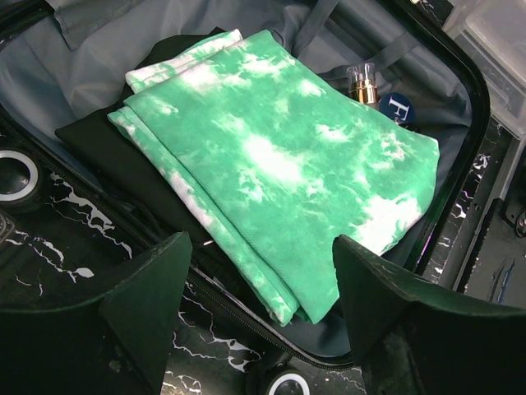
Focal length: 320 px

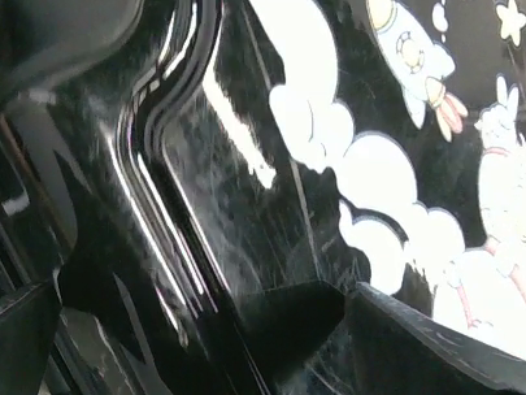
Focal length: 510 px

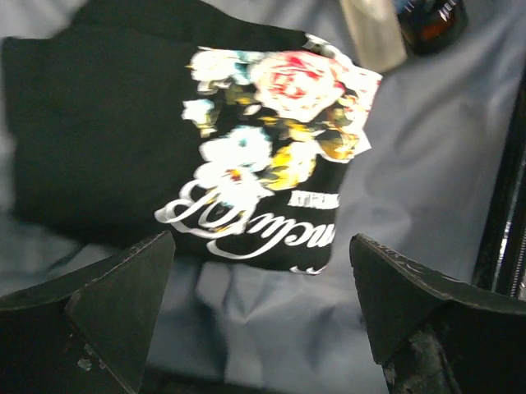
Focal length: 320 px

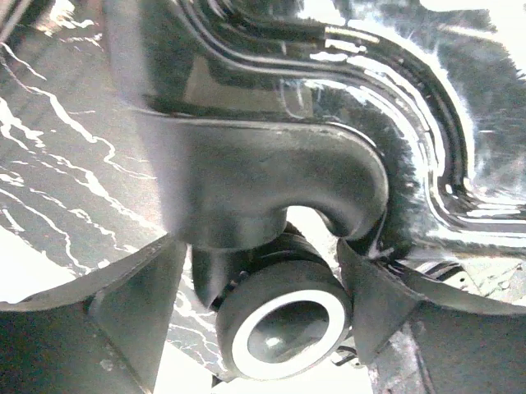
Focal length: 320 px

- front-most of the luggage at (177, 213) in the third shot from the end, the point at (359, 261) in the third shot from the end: luggage at (177, 213) in the third shot from the end
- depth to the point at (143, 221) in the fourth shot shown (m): 0.342
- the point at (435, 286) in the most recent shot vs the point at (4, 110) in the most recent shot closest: point at (435, 286) in the most recent shot
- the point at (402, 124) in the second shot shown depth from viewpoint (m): 0.180
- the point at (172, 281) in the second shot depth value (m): 0.133
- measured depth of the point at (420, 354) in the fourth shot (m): 0.071
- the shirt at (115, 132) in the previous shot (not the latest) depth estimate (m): 0.221
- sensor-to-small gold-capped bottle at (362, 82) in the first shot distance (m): 0.412
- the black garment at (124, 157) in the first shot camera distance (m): 0.273
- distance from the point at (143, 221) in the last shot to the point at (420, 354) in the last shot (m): 0.318
